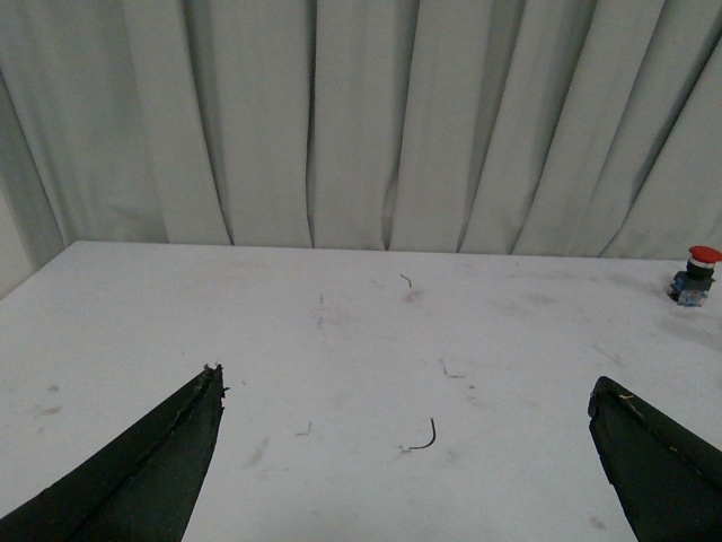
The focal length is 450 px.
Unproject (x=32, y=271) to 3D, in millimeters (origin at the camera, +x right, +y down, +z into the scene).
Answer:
(-459, -8, 621)

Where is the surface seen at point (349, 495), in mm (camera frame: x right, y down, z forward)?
(-10, 172, 354)

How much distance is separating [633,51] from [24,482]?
74.2 cm

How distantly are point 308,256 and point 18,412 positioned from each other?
1.275 ft

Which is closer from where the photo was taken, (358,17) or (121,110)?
(358,17)

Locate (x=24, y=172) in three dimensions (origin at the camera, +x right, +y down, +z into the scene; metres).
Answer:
(-0.452, -0.141, 0.597)

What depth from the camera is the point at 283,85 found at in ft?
1.792

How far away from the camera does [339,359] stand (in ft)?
1.606

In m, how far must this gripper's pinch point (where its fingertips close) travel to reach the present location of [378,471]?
0.305

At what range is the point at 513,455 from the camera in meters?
0.391

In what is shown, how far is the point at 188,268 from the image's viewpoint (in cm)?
63.8

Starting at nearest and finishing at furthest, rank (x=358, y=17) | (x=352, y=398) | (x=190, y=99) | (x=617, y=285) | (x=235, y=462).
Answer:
(x=235, y=462)
(x=352, y=398)
(x=358, y=17)
(x=190, y=99)
(x=617, y=285)

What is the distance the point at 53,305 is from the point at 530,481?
570 mm

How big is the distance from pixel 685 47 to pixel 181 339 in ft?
2.220

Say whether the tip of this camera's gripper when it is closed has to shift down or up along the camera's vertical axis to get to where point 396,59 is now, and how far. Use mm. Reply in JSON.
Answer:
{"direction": "up", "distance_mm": 283}

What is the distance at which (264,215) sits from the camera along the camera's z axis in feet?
2.146

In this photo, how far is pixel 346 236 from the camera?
68.4cm

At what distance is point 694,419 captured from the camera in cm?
43.5

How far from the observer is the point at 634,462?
0.085 metres

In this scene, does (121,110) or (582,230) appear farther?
(582,230)

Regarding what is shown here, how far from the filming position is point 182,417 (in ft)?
0.265

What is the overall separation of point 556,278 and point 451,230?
167 mm

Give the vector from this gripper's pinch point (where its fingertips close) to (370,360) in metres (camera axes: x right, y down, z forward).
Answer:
(0.001, 0.069, 0.388)

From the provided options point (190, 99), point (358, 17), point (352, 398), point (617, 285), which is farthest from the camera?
point (617, 285)

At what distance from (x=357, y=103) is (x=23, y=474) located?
503mm

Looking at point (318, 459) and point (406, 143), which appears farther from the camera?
point (406, 143)

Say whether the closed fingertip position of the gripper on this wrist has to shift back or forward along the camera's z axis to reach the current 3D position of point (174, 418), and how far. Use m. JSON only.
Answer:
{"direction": "back", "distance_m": 0.022}
